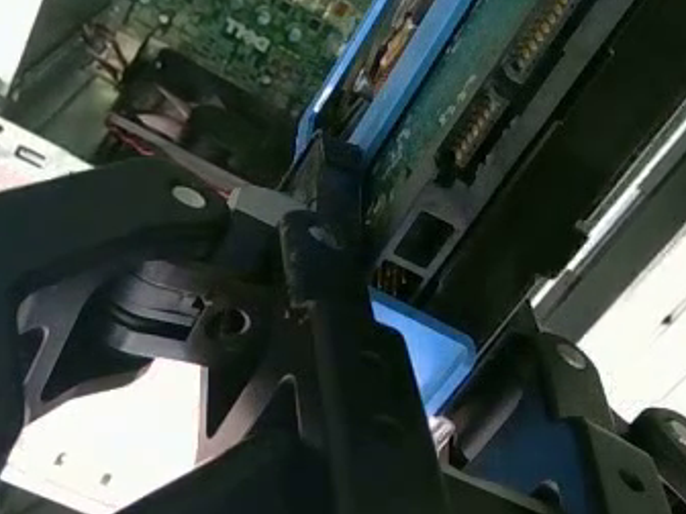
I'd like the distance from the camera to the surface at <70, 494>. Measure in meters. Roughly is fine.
It's about 0.67 meters away.
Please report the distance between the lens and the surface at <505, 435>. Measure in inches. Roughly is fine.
The depth is 5 inches.
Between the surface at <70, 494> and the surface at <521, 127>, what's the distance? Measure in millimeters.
Estimated: 638 millimeters.
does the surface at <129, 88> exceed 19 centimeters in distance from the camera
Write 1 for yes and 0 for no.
1
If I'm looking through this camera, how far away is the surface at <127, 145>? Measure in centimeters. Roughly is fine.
It's roughly 33 centimeters from the lens.
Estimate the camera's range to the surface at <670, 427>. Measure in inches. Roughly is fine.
Approximately 5 inches.
